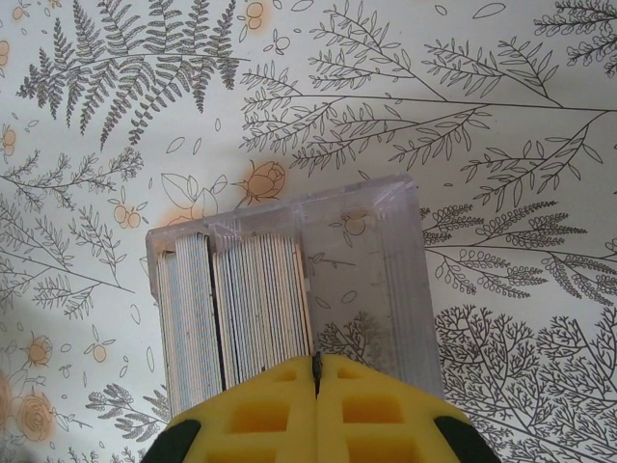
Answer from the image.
**The spot at 243,130 — depth in cm?**
18.0 cm

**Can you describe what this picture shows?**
A yellow gripper reaches over a clear plastic container partly filled with thin, flat pieces, on a surface printed with ferns, branches and orange flowers.

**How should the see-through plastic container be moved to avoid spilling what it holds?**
Keep it level and move slowly

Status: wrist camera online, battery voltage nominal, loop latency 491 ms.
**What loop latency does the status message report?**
491 ms

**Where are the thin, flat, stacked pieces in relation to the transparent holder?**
The thin, flat pieces are in the transparent holder.

